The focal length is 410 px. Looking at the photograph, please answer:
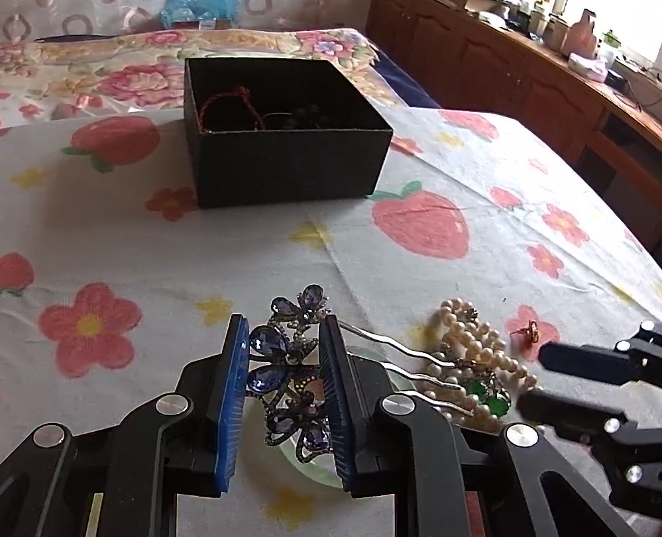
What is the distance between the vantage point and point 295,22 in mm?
1888

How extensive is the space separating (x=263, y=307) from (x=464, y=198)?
0.201 m

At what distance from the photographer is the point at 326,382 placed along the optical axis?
10.1 centimetres

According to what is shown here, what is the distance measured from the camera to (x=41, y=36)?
1366 mm

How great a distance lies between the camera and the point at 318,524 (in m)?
0.145

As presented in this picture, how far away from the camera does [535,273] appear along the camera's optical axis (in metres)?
0.280

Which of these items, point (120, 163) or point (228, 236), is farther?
point (120, 163)

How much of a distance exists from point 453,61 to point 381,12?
2.175 feet

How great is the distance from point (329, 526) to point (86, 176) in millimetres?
265

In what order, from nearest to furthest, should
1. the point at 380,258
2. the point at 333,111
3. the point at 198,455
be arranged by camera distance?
the point at 198,455, the point at 380,258, the point at 333,111

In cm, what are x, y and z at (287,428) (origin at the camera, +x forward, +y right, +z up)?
(11.7, -1.2, -4.9)

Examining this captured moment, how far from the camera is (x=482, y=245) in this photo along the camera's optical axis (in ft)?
0.941

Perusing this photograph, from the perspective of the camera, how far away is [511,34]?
1335 millimetres

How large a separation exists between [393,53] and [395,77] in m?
0.895

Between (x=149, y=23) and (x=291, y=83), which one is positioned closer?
(x=291, y=83)

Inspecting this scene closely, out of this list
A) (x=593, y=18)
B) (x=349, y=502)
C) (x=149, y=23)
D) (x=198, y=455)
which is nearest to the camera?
(x=198, y=455)

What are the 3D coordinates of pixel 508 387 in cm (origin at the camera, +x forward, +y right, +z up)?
(19.7, 9.5, -6.4)

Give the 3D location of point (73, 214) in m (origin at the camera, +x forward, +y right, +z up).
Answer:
(0.222, -0.164, 0.031)

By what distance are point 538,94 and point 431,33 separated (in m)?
0.688

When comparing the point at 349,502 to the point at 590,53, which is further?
the point at 590,53

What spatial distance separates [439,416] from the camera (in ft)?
0.262

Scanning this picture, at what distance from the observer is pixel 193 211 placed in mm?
248

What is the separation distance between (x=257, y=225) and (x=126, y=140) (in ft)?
0.466
